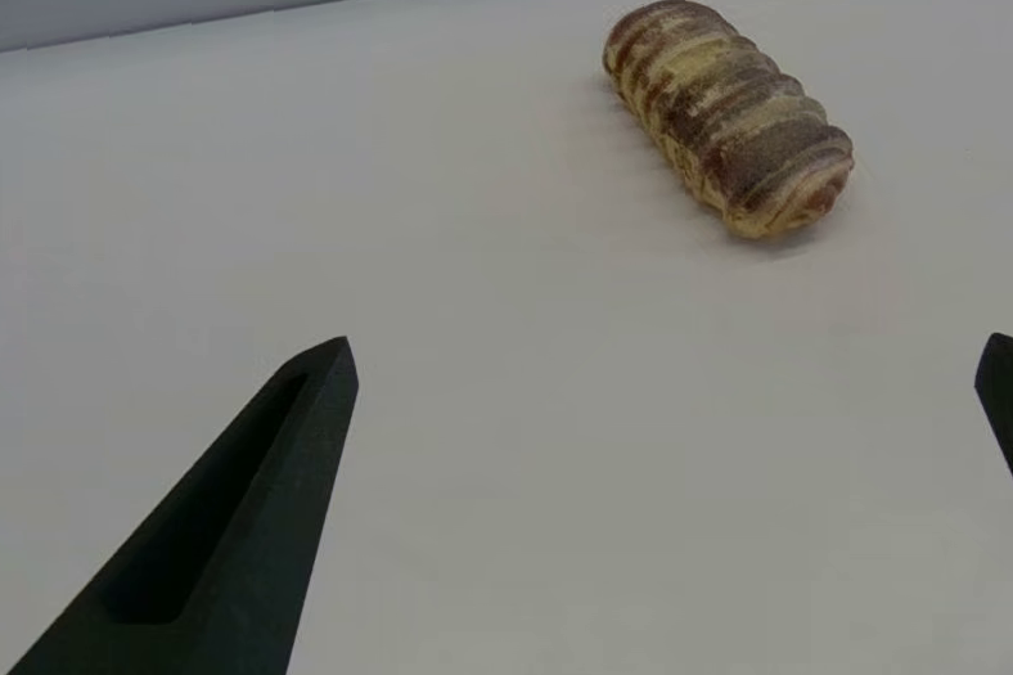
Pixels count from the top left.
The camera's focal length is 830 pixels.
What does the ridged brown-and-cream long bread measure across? Width-wise, the ridged brown-and-cream long bread comes in at 2.5 inches.
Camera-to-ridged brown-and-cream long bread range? In this image, the depth of the ridged brown-and-cream long bread is roughly 14.1 inches.
